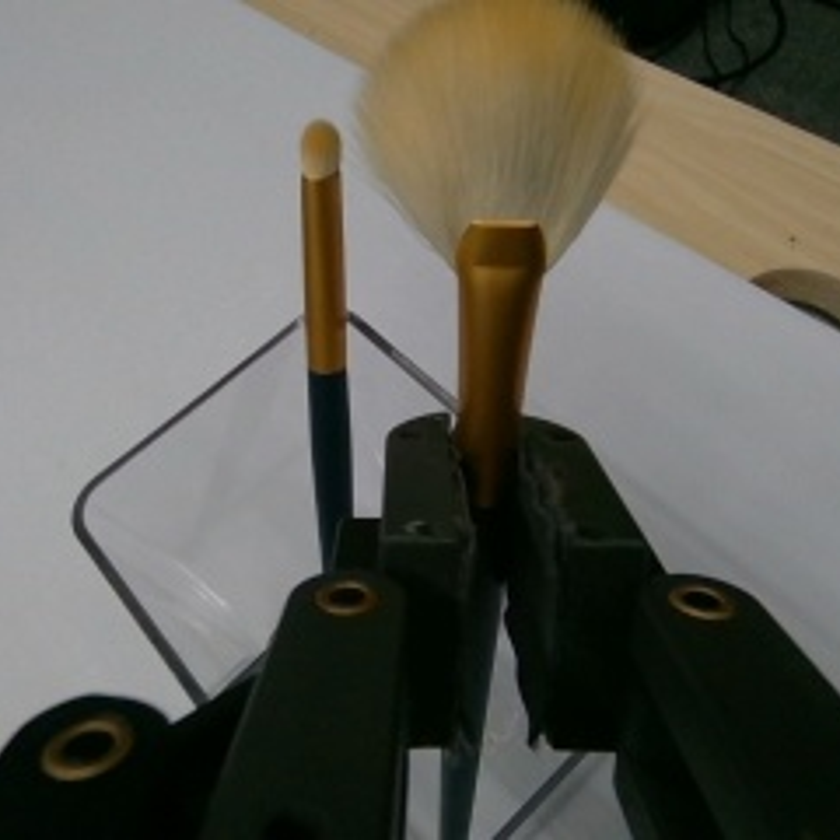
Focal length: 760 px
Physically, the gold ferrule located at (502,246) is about 34mm in length.
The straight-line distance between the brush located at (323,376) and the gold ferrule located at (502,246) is 62mm.
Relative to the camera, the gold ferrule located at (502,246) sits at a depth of 86mm.
